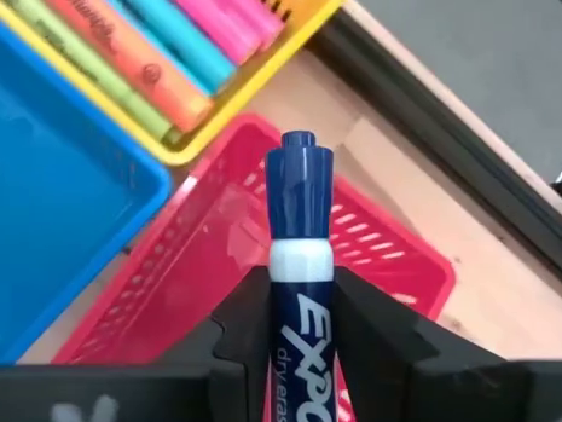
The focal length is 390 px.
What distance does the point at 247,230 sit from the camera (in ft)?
0.655

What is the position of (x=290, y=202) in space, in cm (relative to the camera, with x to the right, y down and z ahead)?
(0.2, -0.2, 9.3)

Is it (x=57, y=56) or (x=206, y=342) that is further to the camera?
(x=57, y=56)

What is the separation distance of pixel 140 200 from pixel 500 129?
138.5 cm

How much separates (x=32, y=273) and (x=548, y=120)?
159.1cm

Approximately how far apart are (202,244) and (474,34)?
1.434 metres

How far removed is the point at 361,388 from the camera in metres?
0.080

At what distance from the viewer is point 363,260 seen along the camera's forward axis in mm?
198

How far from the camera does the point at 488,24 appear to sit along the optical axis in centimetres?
133.1

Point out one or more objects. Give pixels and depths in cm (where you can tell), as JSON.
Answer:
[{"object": "red basket", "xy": [382, 254], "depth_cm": 18.6}, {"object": "blue-capped Expo marker", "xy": [296, 223], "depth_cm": 9.2}, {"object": "yellow basket", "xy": [290, 22]}]

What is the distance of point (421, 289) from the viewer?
0.174 meters

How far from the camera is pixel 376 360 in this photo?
7.2cm

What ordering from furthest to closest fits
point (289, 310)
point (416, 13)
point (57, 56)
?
1. point (416, 13)
2. point (57, 56)
3. point (289, 310)

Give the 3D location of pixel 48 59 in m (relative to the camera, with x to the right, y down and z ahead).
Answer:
(-0.080, -0.052, 0.131)

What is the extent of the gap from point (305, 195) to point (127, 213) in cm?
12.0

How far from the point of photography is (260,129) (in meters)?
0.153

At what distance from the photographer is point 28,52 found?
130 mm

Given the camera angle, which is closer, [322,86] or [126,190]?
[126,190]
